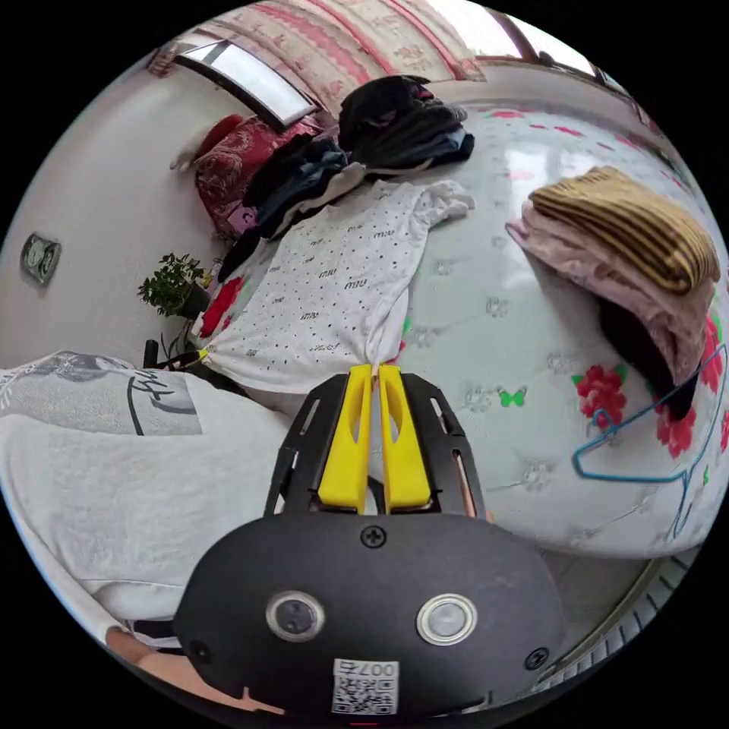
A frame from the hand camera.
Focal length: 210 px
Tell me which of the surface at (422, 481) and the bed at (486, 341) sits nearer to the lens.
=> Of the surface at (422, 481) and the bed at (486, 341), the one in front from the camera's view is the surface at (422, 481).
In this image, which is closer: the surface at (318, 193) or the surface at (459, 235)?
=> Of the surface at (318, 193) and the surface at (459, 235), the lower depth value goes to the surface at (459, 235).
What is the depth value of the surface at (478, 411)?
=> The camera is separated from the surface at (478, 411) by 27.6 cm.
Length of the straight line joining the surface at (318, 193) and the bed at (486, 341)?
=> Between the surface at (318, 193) and the bed at (486, 341), the distance is 90.8 cm.
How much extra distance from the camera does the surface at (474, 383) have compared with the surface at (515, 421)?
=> The front-to-back separation from the surface at (515, 421) back to the surface at (474, 383) is 4.4 cm.
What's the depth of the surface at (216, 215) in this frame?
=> The surface at (216, 215) has a depth from the camera of 121.7 cm.
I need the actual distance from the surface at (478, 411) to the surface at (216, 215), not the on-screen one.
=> The vector from the surface at (478, 411) to the surface at (216, 215) has a length of 217.5 cm.
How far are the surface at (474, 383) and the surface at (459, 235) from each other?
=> The distance from the surface at (474, 383) to the surface at (459, 235) is 33.1 cm.
